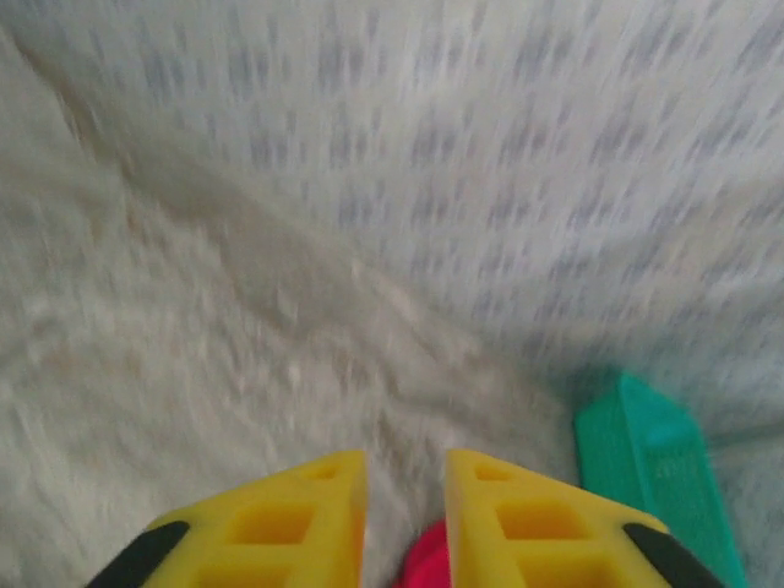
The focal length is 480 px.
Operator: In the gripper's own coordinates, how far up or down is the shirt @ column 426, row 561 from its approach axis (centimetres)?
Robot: Down: 34.3 cm.
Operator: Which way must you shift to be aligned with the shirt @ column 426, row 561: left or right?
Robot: Right.
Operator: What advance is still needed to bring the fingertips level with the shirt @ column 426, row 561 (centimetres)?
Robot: 22.5 cm.
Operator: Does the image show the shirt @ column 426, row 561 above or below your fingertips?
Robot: Below.
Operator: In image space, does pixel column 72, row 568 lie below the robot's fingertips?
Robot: Yes.
